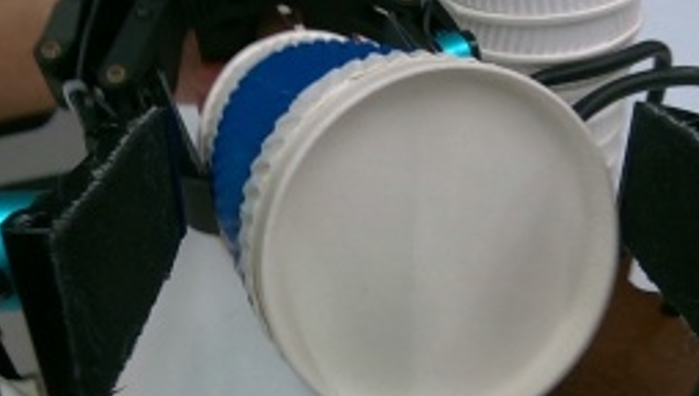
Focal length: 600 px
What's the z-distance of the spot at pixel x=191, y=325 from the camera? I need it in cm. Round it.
31 centimeters, roughly.

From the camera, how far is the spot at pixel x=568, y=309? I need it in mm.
Depth: 89 millimeters.

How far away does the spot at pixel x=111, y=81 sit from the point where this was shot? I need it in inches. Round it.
It's 6 inches away.

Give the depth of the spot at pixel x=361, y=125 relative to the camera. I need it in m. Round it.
0.08 meters, roughly.

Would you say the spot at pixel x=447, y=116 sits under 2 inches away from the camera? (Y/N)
N

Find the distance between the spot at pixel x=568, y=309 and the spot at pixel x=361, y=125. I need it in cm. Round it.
It's about 4 centimeters.

